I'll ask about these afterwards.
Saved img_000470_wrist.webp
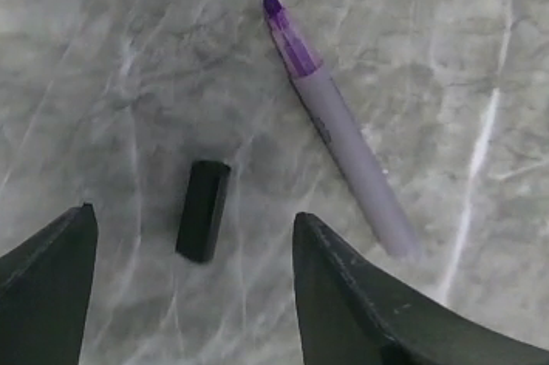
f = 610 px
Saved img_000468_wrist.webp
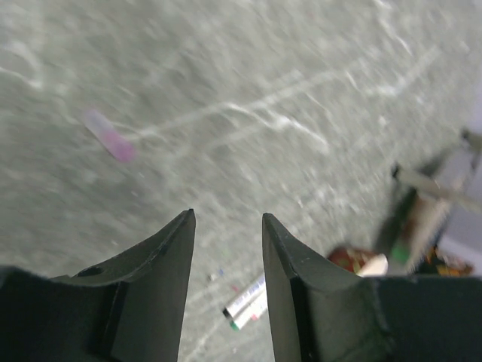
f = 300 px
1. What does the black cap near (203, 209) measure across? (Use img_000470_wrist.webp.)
I'd put it at 1.2 cm.
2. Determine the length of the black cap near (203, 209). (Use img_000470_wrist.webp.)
Around 3.3 cm, longest side.
